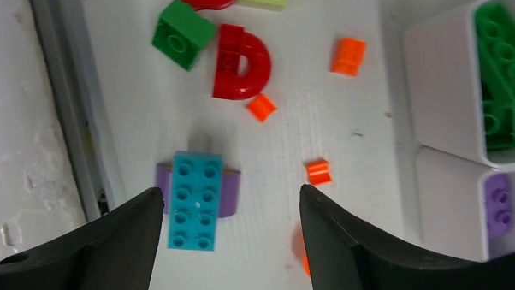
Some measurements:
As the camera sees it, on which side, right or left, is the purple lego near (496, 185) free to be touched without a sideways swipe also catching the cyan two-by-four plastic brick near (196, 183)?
Right
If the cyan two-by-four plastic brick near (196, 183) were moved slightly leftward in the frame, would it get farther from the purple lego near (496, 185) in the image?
Yes
